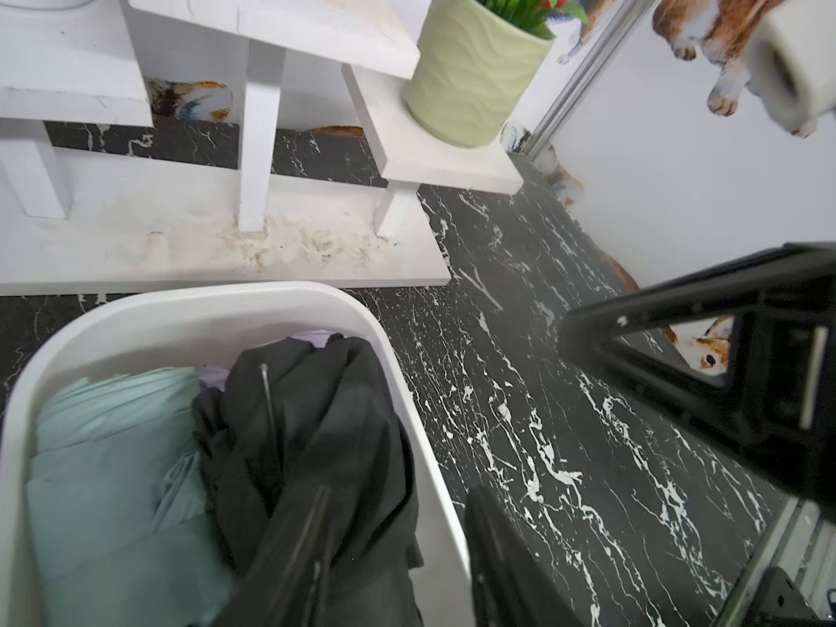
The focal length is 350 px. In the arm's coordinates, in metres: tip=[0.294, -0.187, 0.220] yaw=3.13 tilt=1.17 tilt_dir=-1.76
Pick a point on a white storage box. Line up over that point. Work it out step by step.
White storage box: at (180, 327)
Where the gripper would land: (366, 522)
Offset right in the image: about -0.091 m
Offset up in the image: about 0.088 m
Image right, in the arm's axes = (cos(yaw), sin(yaw)) = (cos(3.13), sin(3.13)) = (-1.000, 0.012)
Image up, in the arm's axes = (-sin(yaw), cos(yaw)) = (-0.012, -1.000)
Move = offset right * image right + offset up * image up = -0.091 * (-1.000, 0.012) + 0.088 * (-0.012, -1.000) = (0.090, -0.089) m
Target = tip + move = (0.294, -0.187) + (0.090, -0.089) = (0.384, -0.276) m
Length of the move = sqrt(0.090^2 + (-0.089)^2) = 0.127 m
Lined up before the move (within 0.02 m)? 0.127 >= 0.02, so no
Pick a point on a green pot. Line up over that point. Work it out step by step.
Green pot: at (480, 57)
Where the gripper would land: (366, 522)
Offset right in the image: about 0.051 m
Offset up in the image: about 0.272 m
Image right, in the arm's axes = (cos(yaw), sin(yaw)) = (cos(3.13), sin(3.13)) = (-1.000, 0.012)
Image up, in the arm's axes = (-sin(yaw), cos(yaw)) = (-0.012, -1.000)
Move = offset right * image right + offset up * image up = 0.051 * (-1.000, 0.012) + 0.272 * (-0.012, -1.000) = (-0.054, -0.271) m
Target = tip + move = (0.294, -0.187) + (-0.054, -0.271) = (0.240, -0.458) m
Length of the move = sqrt((-0.054)^2 + (-0.271)^2) = 0.276 m
Lined up before the move (within 0.02 m)? 0.276 >= 0.02, so no
